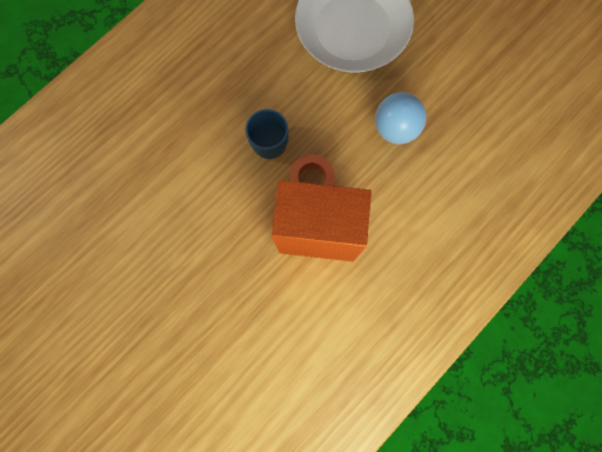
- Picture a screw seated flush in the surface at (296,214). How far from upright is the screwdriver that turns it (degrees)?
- 0°
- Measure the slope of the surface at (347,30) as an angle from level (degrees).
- 0°
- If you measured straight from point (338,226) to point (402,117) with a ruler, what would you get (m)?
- 0.16m
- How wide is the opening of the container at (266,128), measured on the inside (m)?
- 0.04m
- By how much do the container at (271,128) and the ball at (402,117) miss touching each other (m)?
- 0.10m
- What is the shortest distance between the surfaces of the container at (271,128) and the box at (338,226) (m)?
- 0.06m
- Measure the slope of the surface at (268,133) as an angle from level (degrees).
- 0°
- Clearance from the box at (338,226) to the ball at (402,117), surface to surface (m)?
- 0.09m
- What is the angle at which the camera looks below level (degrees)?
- 79°
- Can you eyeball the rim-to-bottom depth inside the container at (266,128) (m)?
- 0.03m
